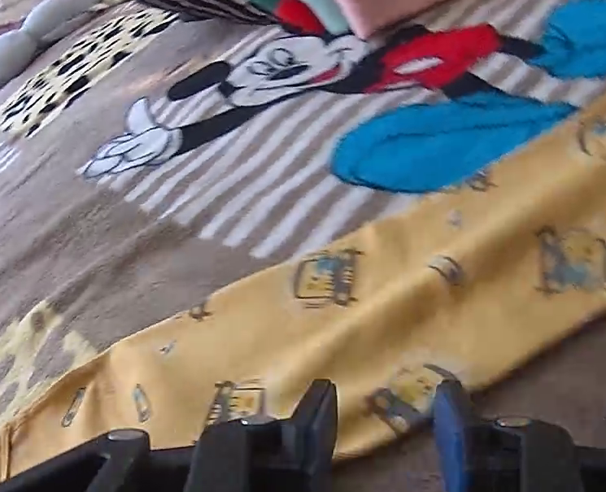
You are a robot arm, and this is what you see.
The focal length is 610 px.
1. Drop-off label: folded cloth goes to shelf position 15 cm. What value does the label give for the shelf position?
The label gives 15 cm.
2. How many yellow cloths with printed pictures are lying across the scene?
There is one yellow printed cloth.
3. Under 780 millimeters from the camera, the mickey blanket at x=75, y=235?
Yes
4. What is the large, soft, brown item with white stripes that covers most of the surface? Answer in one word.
Blanket
5. Given the spot at pixel x=125, y=472 and the spot at pixel x=163, y=132, return the one closer to the camera. Tell me briefly.
The spot at pixel x=125, y=472, it seems.
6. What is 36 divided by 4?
36 divided by 4 is 9.
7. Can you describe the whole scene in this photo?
A black gripper reaches in from the bottom edge over a soft brown and white blanket with a cartoon character on it. A yellow cloth printed with small cartoon pictures lies across the blanket. Some other fabric items are partly visible along the top edge.
